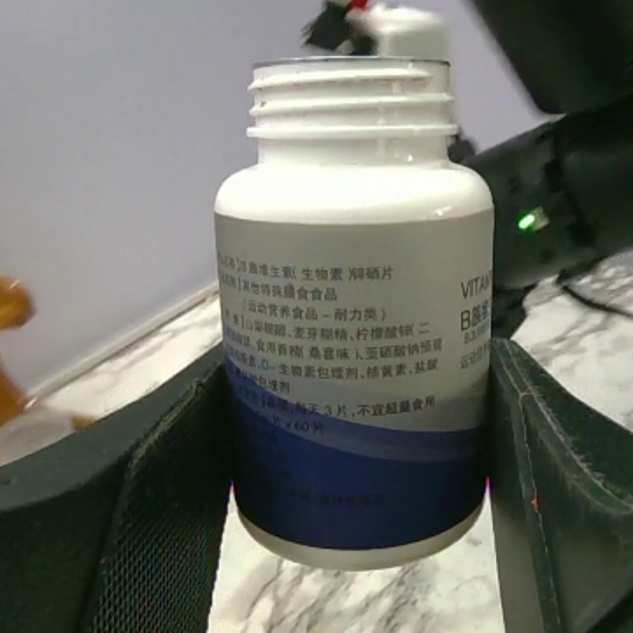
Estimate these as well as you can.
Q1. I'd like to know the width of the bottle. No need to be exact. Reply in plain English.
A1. About 5 centimetres across.

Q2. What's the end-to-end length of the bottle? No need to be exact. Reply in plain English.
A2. Roughly 8 centimetres.

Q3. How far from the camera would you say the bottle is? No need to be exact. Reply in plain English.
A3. It's roughly 10 centimetres from the lens.

